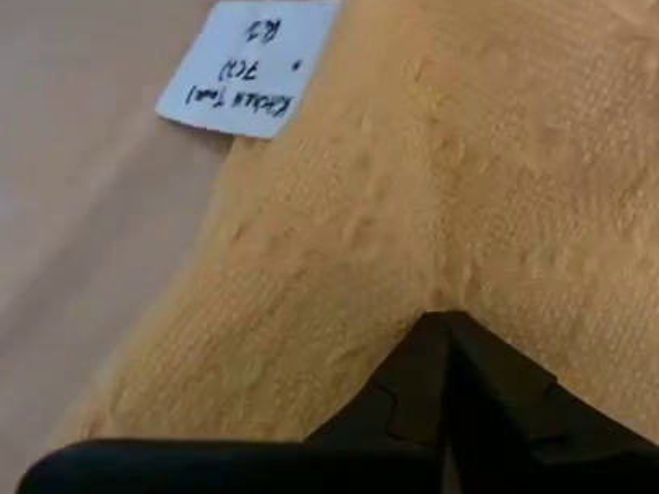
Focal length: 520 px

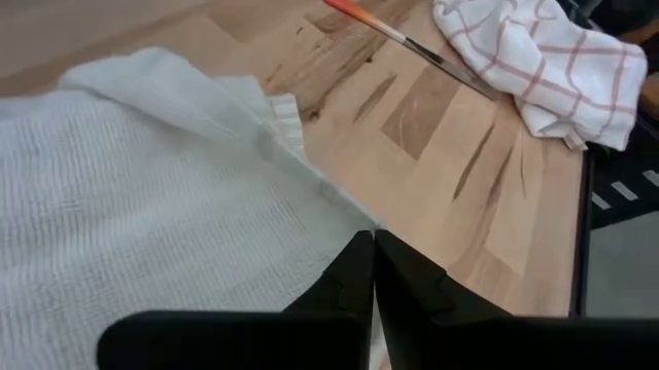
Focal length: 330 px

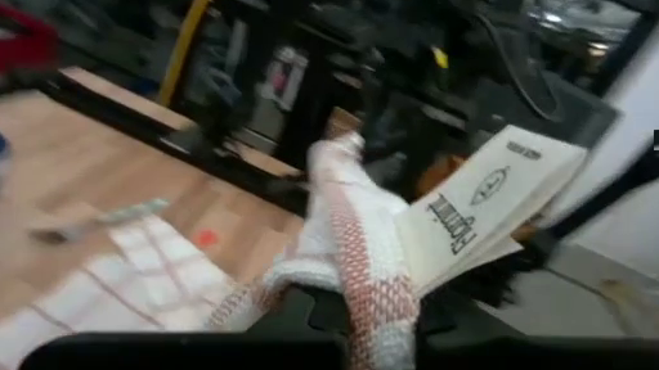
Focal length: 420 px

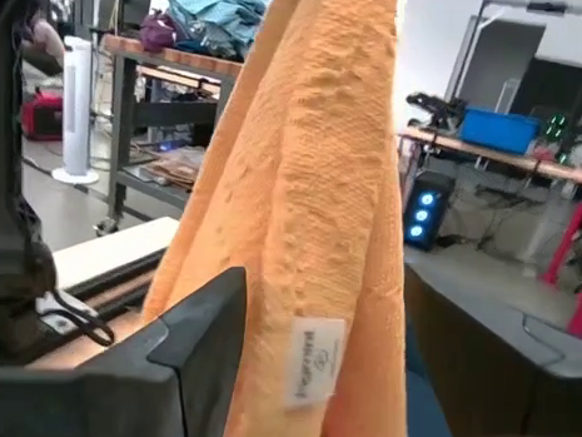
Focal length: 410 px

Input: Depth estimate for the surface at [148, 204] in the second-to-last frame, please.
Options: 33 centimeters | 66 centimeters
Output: 66 centimeters
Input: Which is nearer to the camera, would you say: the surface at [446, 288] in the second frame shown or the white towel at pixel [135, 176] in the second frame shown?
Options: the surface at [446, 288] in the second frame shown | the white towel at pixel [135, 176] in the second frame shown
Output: the surface at [446, 288] in the second frame shown
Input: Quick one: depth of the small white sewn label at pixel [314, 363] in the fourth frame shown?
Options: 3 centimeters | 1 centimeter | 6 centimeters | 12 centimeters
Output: 12 centimeters
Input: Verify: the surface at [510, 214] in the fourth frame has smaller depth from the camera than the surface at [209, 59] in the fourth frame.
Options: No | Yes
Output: No
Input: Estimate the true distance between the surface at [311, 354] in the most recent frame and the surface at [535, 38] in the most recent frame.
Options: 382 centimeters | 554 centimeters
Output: 382 centimeters
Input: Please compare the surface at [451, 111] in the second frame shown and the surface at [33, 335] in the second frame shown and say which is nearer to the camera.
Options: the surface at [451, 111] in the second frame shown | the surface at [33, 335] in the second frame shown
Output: the surface at [33, 335] in the second frame shown
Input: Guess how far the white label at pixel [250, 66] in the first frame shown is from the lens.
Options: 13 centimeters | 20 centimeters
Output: 13 centimeters
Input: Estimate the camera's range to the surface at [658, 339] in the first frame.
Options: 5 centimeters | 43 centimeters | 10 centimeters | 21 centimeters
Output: 10 centimeters
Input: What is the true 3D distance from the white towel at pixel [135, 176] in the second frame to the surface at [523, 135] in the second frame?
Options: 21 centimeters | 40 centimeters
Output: 40 centimeters
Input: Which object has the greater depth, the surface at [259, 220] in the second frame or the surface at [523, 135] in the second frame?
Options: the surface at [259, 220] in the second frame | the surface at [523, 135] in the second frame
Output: the surface at [523, 135] in the second frame
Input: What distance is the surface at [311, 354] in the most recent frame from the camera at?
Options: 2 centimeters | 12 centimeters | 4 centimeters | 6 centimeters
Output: 12 centimeters
